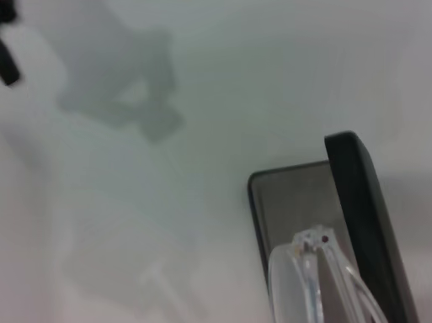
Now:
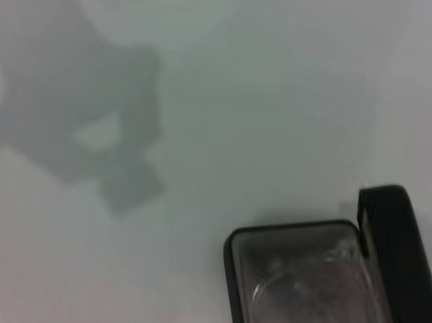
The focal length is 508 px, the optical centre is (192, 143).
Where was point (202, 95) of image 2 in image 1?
[226, 80]
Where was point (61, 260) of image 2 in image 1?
[139, 205]
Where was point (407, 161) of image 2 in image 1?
[391, 112]
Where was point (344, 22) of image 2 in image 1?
[337, 6]
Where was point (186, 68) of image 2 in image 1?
[213, 62]
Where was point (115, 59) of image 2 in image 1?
[161, 62]
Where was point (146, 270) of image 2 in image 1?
[196, 207]
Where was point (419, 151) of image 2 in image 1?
[401, 103]
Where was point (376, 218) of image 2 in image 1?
[334, 155]
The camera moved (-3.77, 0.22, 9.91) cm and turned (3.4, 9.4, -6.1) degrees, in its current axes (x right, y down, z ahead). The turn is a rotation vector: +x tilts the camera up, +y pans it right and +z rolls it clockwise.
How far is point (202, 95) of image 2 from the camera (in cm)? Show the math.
Same point in image 1: (226, 80)
Lens distortion: small
Without the rotation = (226, 80) rotated by (-3.4, -9.4, 6.1) degrees = (148, 110)
Shift in x = 148 - 202 = -54 px
Pixels from centre = 148 - 192 = -44 px
Depth = (focal length * move right - pixels from centre * move ahead) / shift = (508 * (-3.77) - (-44) * 9.91) / (-54) = (-1915.16 - (-436.04)) / (-54) = -1479.12 / (-54) = 27.4 cm
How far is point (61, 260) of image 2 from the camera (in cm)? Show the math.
Same point in image 1: (139, 205)
Lens distortion: small
Without the rotation = (139, 205) rotated by (-3.4, -9.4, 6.1) degrees = (43, 228)
Shift in y = 228 - 260 = -32 px
Pixels from centre = 228 - 143 = 85 px
Depth = (focal length * move down - pixels from centre * move ahead) / shift = (508 * 0.22 - 85 * 9.91) / (-32) = (111.76 - 842.35) / (-32) = -730.59 / (-32) = 22.8 cm
